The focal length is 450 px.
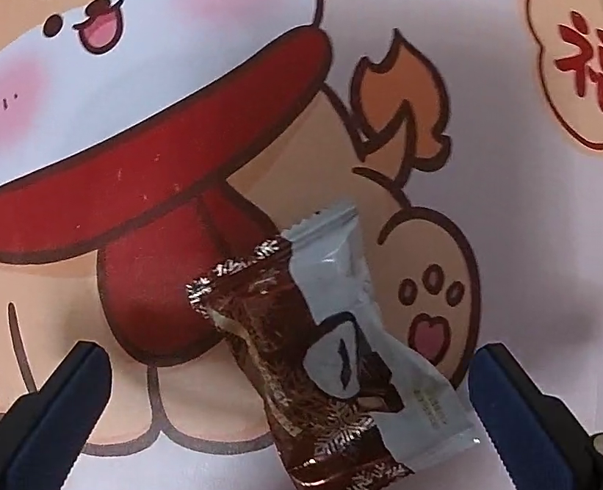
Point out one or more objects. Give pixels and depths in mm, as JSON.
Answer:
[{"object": "brown chocolate packet", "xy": [280, 350], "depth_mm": 115}, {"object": "grey packet", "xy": [346, 269], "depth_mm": 117}]

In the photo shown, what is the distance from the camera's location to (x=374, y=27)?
141mm

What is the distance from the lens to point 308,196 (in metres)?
0.14

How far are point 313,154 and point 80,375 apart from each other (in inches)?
3.58

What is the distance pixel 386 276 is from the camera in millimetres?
134

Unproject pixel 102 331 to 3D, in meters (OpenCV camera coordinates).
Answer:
(-0.061, 0.028, 0.129)

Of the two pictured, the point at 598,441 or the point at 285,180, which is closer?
the point at 598,441

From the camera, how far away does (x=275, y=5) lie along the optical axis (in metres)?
0.14

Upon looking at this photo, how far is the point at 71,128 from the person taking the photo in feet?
0.44

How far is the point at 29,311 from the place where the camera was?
0.421ft

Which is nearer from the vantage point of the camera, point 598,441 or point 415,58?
point 598,441

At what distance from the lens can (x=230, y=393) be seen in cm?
13.0

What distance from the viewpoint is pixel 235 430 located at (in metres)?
0.13

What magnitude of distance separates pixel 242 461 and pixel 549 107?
0.16 meters

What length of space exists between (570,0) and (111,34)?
18.5 cm

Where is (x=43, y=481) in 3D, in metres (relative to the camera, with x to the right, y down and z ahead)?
(-0.051, 0.048, 0.071)

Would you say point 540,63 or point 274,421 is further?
point 540,63

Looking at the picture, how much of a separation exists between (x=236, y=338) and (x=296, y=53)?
3.59 inches
